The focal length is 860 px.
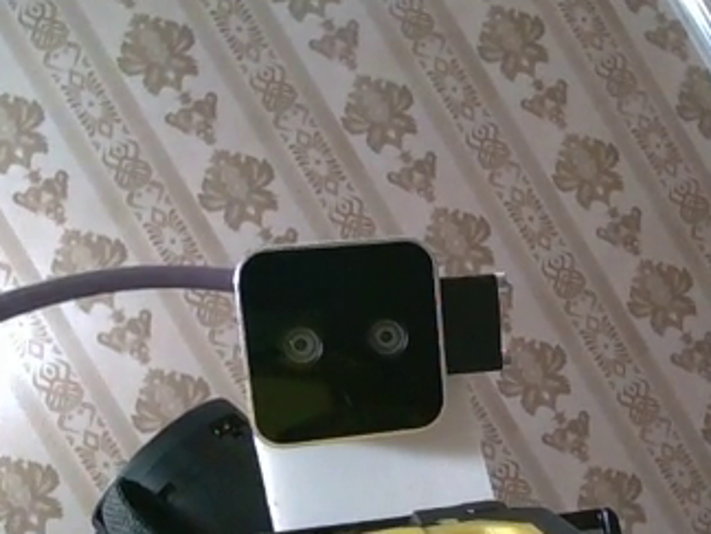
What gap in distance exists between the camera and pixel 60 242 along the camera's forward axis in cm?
76.5

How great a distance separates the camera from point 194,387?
74.9 centimetres

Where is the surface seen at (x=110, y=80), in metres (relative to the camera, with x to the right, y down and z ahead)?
(-0.206, -0.157, 0.786)

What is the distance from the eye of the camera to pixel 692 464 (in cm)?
74.3

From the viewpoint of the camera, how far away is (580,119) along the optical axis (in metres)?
0.793

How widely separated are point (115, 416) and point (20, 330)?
10.5 centimetres

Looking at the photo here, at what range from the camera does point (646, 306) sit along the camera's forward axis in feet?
2.515

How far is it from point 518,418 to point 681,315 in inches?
7.16

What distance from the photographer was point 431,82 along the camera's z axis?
2.611ft

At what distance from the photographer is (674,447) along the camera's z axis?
2.445 ft

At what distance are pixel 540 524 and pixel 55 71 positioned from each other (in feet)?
2.384

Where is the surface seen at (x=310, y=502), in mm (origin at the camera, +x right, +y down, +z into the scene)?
(-10, 50, 183)

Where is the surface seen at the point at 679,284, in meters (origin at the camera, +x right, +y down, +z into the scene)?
(0.301, 0.015, 0.770)

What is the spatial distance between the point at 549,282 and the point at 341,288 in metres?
0.613

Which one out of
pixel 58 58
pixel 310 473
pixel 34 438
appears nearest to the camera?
pixel 310 473

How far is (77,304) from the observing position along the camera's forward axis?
758 mm

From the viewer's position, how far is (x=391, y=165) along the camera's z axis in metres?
0.783

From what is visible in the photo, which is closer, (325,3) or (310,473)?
(310,473)

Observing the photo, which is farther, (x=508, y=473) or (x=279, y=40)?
(x=279, y=40)

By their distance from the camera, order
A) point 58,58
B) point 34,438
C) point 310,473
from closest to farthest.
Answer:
point 310,473 < point 34,438 < point 58,58

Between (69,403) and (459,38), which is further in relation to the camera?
(459,38)

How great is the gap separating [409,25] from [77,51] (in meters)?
0.287

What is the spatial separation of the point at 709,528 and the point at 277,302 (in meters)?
0.688
